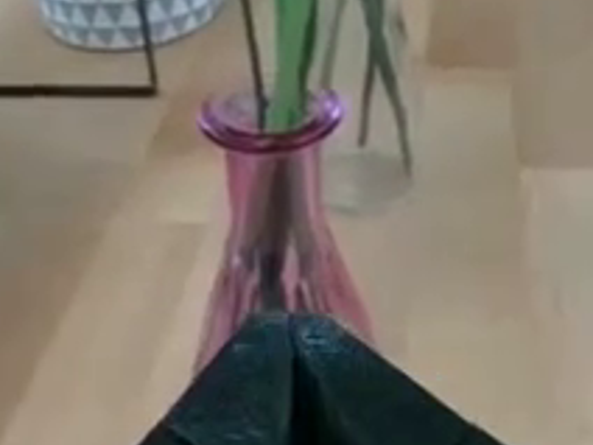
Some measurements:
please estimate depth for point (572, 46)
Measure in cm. Roughly 56.2 centimeters.
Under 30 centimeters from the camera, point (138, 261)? No
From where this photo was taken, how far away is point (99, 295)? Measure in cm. 39.4 centimeters or so.
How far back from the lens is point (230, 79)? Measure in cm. Its depth is about 54.8 centimeters.
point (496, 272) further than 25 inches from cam No
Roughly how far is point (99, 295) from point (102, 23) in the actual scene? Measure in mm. Estimated: 241 millimeters.
